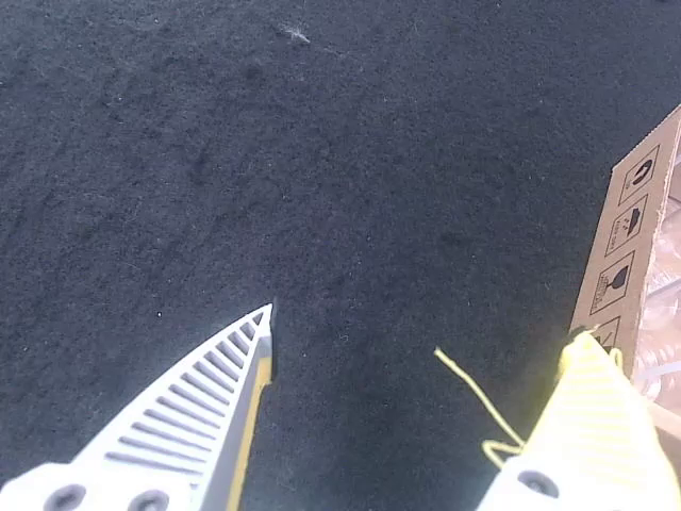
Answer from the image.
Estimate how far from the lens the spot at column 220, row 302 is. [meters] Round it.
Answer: About 0.20 m
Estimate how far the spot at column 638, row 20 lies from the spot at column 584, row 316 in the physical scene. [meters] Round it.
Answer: About 0.24 m
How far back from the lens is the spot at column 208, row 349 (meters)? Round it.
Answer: About 0.12 m
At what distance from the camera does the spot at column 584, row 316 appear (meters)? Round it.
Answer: About 0.21 m
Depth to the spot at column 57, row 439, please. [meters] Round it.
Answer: About 0.17 m
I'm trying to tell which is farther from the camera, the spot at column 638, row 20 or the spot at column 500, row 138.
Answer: The spot at column 638, row 20
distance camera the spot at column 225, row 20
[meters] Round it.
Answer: About 0.26 m
